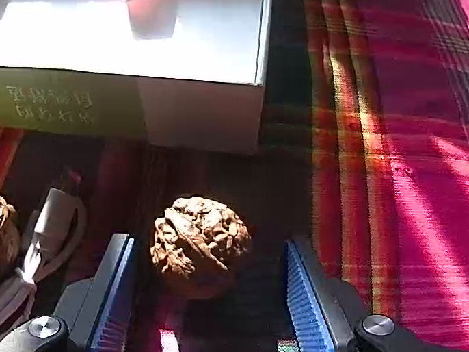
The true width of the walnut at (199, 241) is 2.5 cm.
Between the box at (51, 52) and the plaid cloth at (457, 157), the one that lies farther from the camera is the box.
